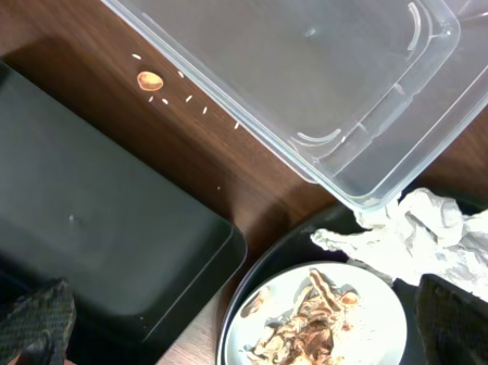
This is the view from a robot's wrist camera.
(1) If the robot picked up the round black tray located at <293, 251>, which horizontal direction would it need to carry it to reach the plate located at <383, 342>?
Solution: right
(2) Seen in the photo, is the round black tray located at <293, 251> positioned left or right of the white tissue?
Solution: left
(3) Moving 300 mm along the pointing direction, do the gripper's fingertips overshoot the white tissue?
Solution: yes
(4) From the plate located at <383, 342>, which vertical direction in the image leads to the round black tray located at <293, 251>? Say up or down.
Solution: up
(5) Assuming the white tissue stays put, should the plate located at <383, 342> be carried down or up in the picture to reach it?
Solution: up
